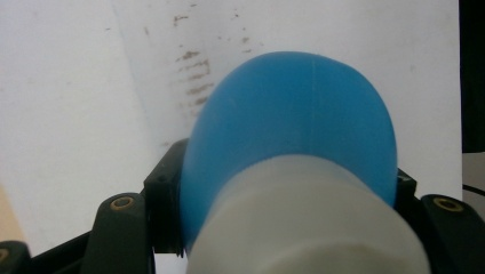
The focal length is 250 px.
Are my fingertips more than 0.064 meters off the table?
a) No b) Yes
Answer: b
